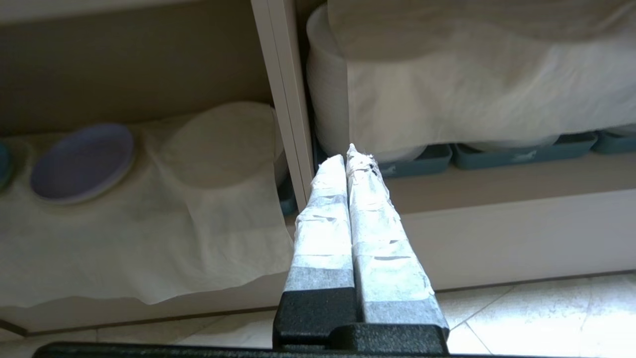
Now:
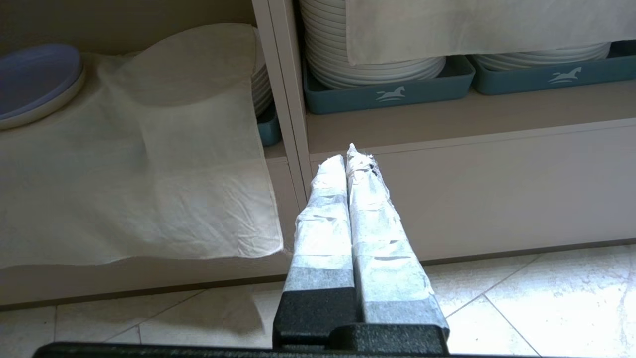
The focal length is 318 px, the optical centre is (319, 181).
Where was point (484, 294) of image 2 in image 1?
[465, 321]
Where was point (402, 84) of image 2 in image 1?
[394, 163]
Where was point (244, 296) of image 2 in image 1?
[260, 321]
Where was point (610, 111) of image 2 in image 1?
[558, 187]
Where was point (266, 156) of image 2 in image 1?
[286, 222]
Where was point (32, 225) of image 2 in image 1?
[99, 278]
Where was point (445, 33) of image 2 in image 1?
[427, 130]
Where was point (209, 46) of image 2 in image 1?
[236, 125]
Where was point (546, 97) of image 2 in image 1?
[510, 172]
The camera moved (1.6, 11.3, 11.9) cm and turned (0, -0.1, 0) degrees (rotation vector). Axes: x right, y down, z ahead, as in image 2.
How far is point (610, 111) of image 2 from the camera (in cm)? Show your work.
Same point in image 1: (558, 187)
Lens distortion: too large to triangulate
Depth by eye ≈ 44.9 cm
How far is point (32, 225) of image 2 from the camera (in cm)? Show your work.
Same point in image 1: (99, 278)
Lens distortion: small
Corrected for the turn = (99, 278) rotated by (0, 0.1, 0) degrees = (100, 278)
Disparity in x = 100 − 32 = 68 px
Pixels from centre = 100 − 319 = -219 px
Depth = (focal length × move right − pixels from centre × move ahead) ÷ disparity = (318 × 1.6 − (-219) × 11.9) ÷ 68 = (508.8 − (-2606.1)) ÷ 68 = 3114.9 ÷ 68 = 45.8 cm
